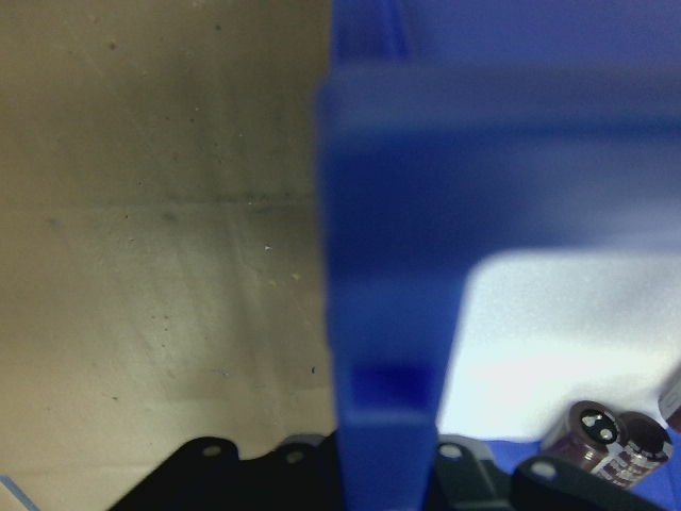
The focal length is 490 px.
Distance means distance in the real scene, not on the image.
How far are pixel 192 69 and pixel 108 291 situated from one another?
135 millimetres

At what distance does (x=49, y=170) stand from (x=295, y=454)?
0.18 meters

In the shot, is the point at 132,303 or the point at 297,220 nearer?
the point at 297,220

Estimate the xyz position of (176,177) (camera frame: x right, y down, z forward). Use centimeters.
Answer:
(-7.8, -3.6, 22.7)

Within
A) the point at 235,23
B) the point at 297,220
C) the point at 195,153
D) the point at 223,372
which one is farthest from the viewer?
the point at 223,372

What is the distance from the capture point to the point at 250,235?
249mm

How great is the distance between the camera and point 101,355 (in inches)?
11.74

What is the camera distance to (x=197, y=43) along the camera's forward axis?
19.2 cm

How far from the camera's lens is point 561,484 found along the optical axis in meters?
0.10

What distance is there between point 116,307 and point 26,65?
5.17 inches

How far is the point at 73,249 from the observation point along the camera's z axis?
0.819ft

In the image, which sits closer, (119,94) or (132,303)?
(119,94)

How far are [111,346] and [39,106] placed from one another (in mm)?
147

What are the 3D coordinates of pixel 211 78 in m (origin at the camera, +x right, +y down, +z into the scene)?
(-0.055, -0.072, 0.201)

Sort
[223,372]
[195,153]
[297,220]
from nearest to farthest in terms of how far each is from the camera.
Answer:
[195,153] < [297,220] < [223,372]

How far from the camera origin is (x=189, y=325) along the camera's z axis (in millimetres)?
285

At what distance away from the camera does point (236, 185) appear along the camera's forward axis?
0.759ft

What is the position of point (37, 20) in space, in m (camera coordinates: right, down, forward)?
(-0.116, -0.089, 0.185)

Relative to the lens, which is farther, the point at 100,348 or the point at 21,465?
the point at 21,465

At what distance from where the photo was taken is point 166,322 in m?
0.28

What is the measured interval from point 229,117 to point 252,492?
15.8 centimetres

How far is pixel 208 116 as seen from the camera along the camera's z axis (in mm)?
210

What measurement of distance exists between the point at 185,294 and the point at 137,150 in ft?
0.28
